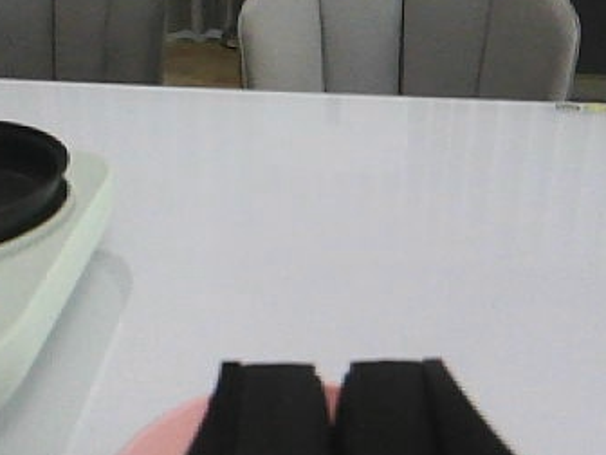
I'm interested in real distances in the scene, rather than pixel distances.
**Question:** How much distance lies between pixel 94,174 and pixel 464,219, point to point? Roughly is fine.
**Answer:** 27 centimetres

**Question:** Tell me the distance from the viewpoint to pixel 94,174. Roughly is fine.
**Answer:** 56 centimetres

**Question:** depth from camera for pixel 480,226
Roughly is fine.
**Answer:** 64 centimetres

**Question:** From this vantage point, how far off is pixel 464,219? Roughly is fine.
**Answer:** 65 centimetres

**Question:** From the camera's point of view, how much farther is pixel 406,60 than pixel 496,179? Roughly is fine.
**Answer:** 61 centimetres

**Question:** Tell me the distance between the camera and pixel 69,185. Roughly is fine.
**Answer:** 53 centimetres

